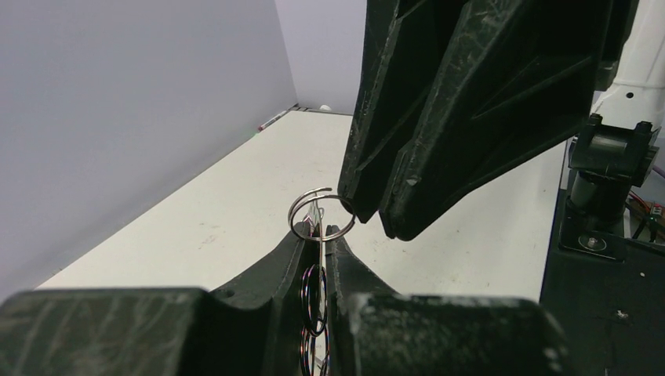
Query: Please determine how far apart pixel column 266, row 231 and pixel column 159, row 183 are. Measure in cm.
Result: 34.1 cm
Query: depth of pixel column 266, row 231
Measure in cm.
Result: 58.9 cm
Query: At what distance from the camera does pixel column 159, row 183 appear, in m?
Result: 0.767 m
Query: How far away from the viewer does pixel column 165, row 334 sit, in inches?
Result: 1.2 in
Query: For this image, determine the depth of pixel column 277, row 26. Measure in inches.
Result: 37.8 in
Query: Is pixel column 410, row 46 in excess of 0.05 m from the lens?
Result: yes
